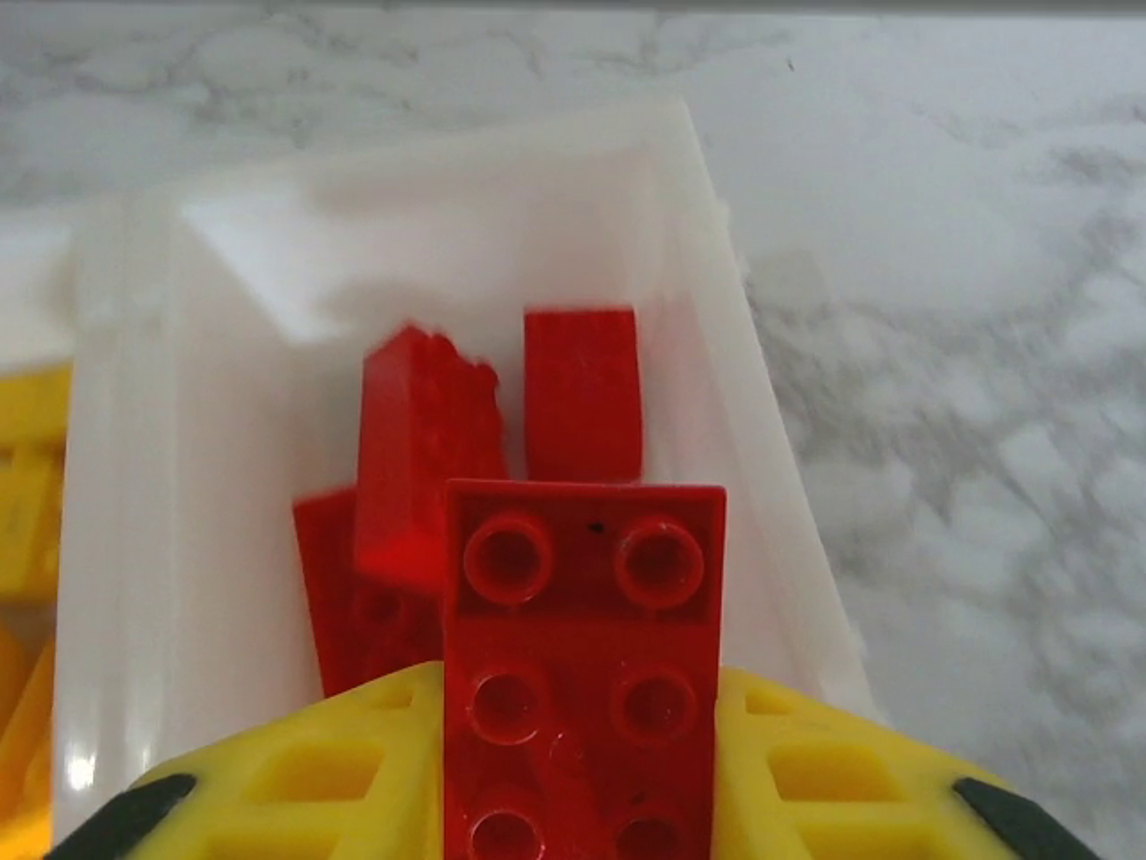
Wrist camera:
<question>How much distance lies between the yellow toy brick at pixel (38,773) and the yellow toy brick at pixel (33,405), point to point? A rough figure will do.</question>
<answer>9 centimetres.</answer>
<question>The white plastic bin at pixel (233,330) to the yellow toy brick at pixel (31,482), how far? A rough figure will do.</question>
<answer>7 centimetres.</answer>
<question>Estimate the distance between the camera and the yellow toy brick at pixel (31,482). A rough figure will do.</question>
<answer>17 centimetres.</answer>
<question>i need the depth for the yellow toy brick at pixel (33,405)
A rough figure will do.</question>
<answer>18 centimetres.</answer>
